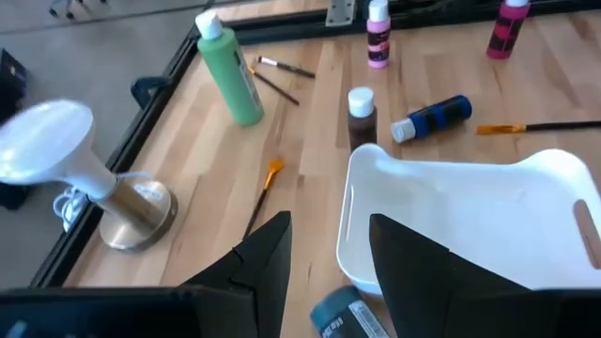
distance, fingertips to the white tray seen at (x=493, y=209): 27.9 cm.
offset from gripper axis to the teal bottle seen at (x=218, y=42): Left 11.5 cm, up 7.7 cm.
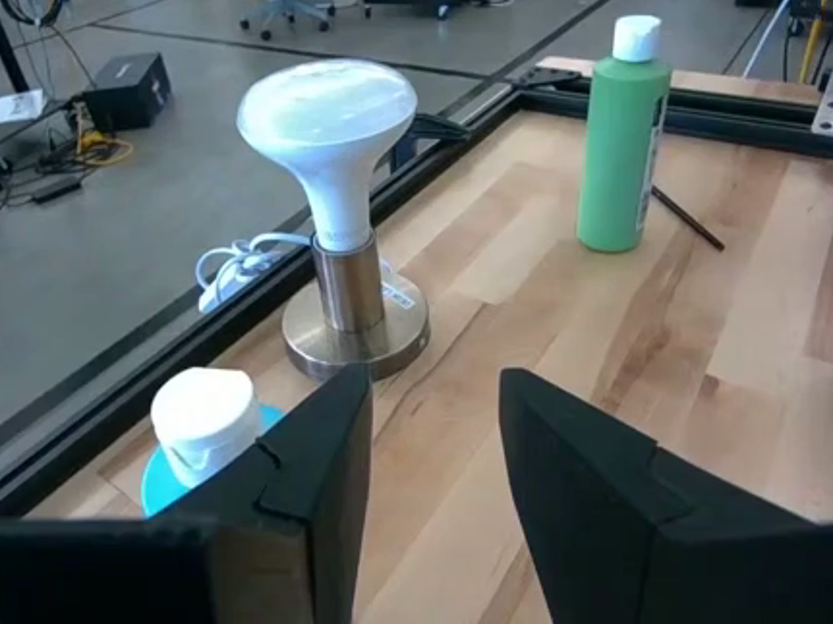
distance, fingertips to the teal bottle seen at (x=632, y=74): 35.6 cm.
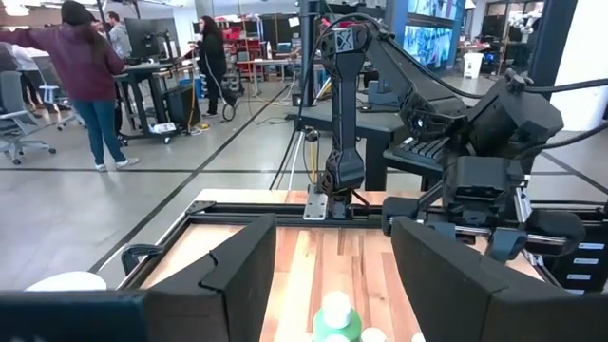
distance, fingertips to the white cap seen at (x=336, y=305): 21.9 cm.
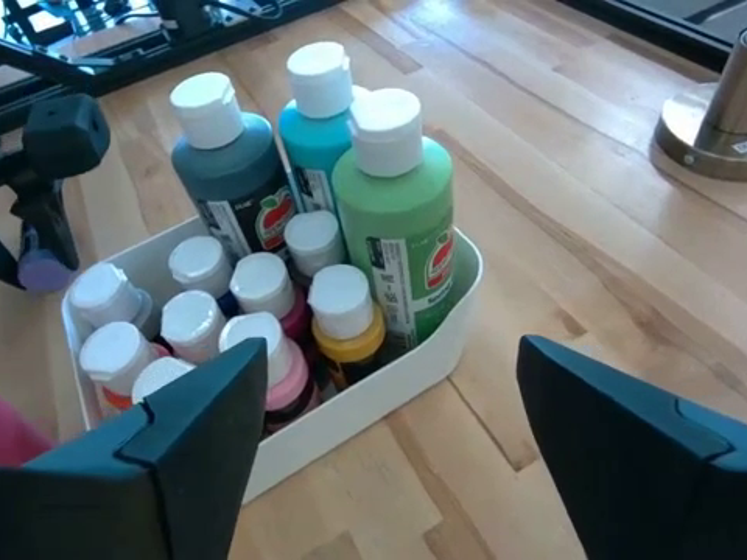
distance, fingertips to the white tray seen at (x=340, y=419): 15.7 cm.
